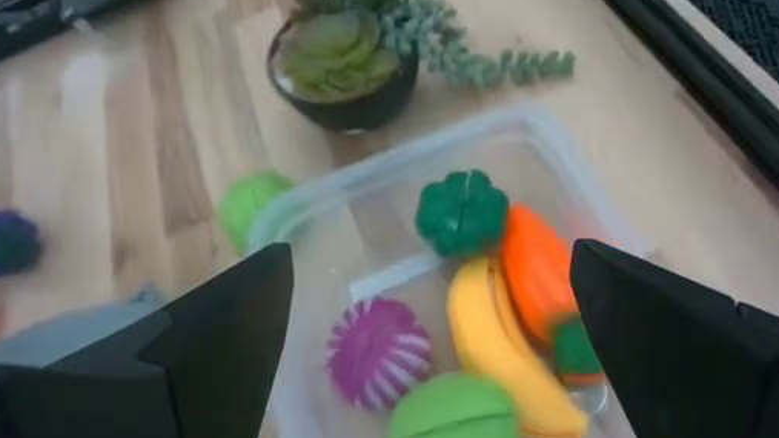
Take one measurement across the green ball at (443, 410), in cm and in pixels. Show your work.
Actual size ≈ 5.3 cm
Opposite edges: (395, 410), (517, 410)
Size in pixels = 517 - 395 = 122 px
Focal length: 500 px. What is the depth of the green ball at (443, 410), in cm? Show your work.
Distance from the camera = focal length * actual size / size in pixels = 500 * 5.3 / 122 = 21.7 cm
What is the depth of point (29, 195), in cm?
40.8
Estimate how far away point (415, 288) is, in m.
0.293
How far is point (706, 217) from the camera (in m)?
0.273
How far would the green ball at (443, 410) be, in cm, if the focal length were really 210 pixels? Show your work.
Distance from the camera = focal length * actual size / size in pixels = 210 * 5.3 / 122 = 9.1 cm
